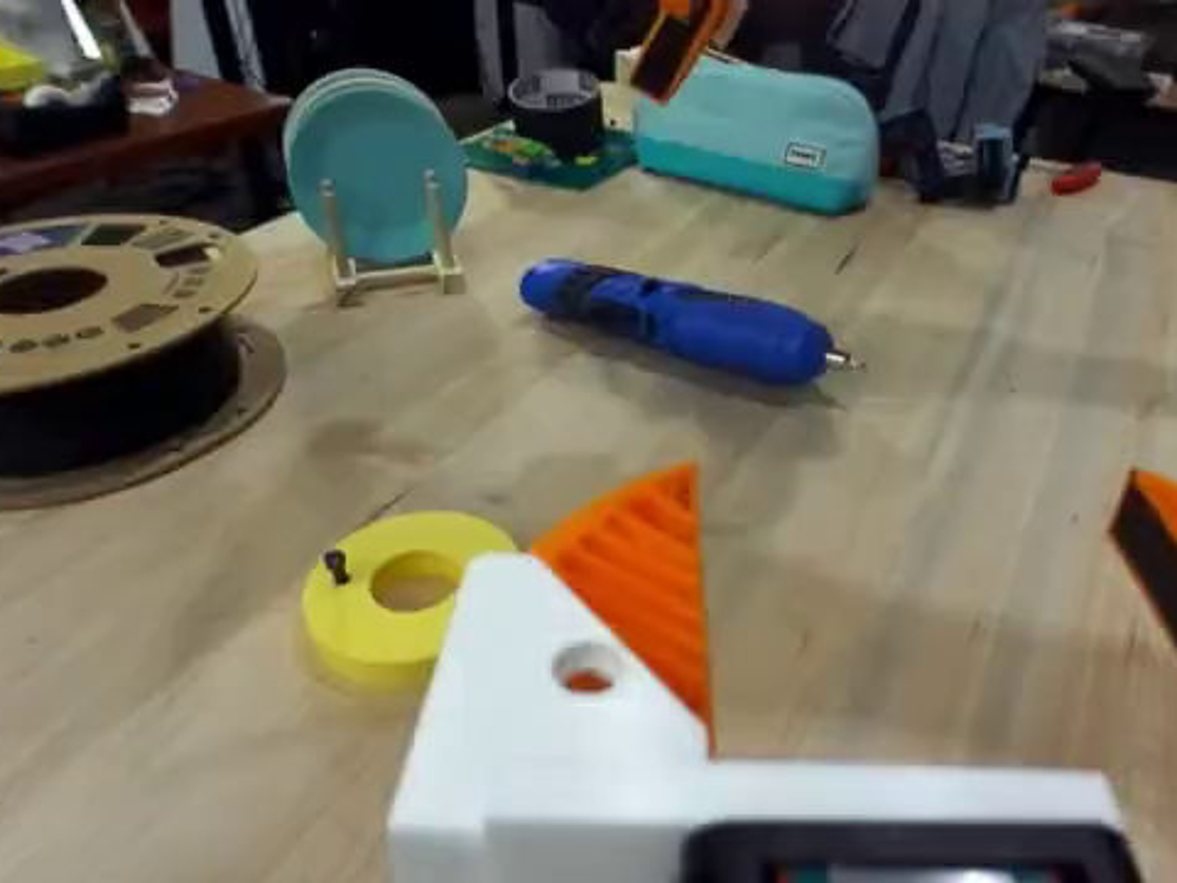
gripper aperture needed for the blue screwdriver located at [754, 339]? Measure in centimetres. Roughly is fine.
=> roughly 4 cm
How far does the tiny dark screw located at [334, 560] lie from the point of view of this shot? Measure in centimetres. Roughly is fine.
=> roughly 37 cm
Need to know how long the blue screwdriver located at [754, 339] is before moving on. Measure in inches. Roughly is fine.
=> roughly 9 in
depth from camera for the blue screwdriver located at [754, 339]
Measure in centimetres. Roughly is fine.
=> roughly 51 cm
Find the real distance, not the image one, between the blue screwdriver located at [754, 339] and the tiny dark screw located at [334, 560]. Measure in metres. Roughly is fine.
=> roughly 0.26 m
